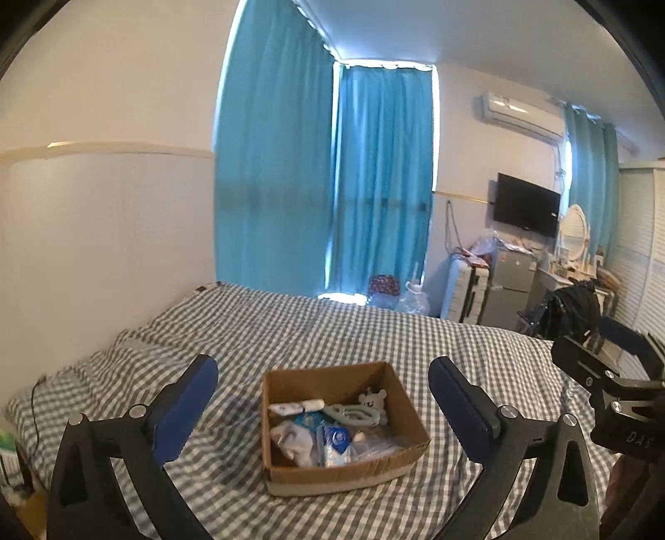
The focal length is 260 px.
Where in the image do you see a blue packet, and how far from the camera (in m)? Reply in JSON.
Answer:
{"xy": [336, 439], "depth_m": 0.307}

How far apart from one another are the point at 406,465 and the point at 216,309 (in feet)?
2.080

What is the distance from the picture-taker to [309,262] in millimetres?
2007

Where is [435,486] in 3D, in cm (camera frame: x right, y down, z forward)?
(16.7, 30.1, 26.4)

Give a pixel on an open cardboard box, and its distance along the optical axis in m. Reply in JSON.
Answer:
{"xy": [366, 465], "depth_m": 0.242}

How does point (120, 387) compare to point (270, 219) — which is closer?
point (120, 387)

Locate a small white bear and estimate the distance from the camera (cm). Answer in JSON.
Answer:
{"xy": [373, 399], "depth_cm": 39.6}

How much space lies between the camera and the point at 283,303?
798mm

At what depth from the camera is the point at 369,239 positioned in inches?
91.92

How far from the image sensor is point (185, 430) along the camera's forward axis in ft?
0.229

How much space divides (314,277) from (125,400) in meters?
1.865

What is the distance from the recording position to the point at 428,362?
0.544m

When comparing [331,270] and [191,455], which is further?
[331,270]

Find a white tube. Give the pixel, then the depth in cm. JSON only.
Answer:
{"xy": [297, 406], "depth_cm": 36.4}

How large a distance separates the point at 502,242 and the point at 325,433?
202.2 cm

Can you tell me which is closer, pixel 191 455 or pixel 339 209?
pixel 191 455

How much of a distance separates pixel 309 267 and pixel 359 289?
69.2 centimetres

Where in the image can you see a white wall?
(104, 249)

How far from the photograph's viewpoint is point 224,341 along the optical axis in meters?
0.587

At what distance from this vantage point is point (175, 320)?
0.605 meters

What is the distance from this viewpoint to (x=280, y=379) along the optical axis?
0.390 metres

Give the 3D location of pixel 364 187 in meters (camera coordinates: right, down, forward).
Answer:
(0.373, -0.884, 2.206)

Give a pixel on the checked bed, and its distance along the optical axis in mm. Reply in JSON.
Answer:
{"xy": [290, 332], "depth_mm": 653}
